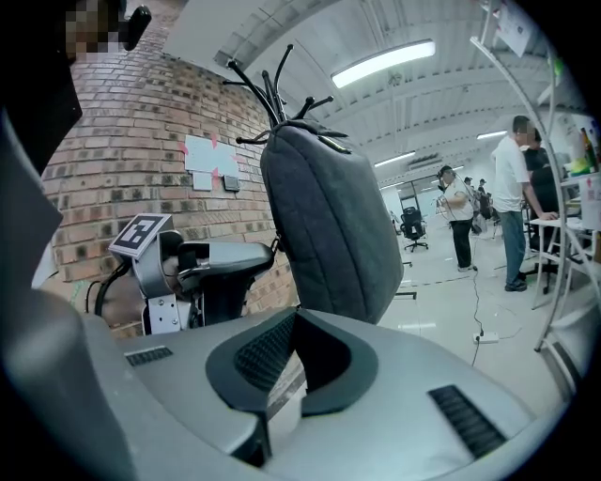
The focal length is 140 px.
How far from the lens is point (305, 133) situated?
0.665 feet

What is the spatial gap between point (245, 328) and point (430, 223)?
564.0 cm

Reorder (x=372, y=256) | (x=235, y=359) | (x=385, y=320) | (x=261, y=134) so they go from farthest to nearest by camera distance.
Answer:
1. (x=385, y=320)
2. (x=261, y=134)
3. (x=372, y=256)
4. (x=235, y=359)

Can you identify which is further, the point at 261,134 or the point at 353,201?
the point at 261,134

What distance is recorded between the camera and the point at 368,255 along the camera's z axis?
0.585 feet

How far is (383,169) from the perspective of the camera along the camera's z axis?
3646 millimetres

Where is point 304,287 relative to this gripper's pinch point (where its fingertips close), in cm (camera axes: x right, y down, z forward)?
(1.5, 1.5, 8.5)

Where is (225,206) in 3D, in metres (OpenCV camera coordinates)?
(-0.362, -0.162, 0.649)

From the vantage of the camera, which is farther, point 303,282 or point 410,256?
point 410,256

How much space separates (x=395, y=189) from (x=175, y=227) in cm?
527.5

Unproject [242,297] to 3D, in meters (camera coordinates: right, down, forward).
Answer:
(-0.068, 0.072, 0.159)

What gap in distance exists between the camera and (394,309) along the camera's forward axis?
4.640 ft

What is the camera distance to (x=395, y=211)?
397.5 cm

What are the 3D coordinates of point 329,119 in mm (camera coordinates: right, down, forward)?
(511, -2010, 1951)

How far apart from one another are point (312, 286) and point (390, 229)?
6.62 inches

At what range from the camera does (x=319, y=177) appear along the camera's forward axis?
178 millimetres

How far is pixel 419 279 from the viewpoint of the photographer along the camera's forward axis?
1834 mm

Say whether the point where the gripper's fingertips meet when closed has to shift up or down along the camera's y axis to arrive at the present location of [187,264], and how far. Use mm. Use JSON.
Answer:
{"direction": "up", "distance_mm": 27}

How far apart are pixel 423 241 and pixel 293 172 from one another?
4.580 meters

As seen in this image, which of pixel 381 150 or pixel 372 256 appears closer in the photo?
pixel 372 256

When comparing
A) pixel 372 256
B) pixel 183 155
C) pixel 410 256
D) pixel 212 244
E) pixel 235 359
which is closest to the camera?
pixel 235 359

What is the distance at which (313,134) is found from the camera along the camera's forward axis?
23.7cm

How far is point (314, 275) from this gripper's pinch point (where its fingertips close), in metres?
0.080

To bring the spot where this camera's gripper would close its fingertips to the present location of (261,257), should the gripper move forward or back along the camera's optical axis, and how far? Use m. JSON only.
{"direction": "forward", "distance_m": 0.054}

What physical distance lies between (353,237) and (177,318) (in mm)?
204

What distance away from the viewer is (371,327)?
0.074 meters

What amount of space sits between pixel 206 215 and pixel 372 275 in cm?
66.4
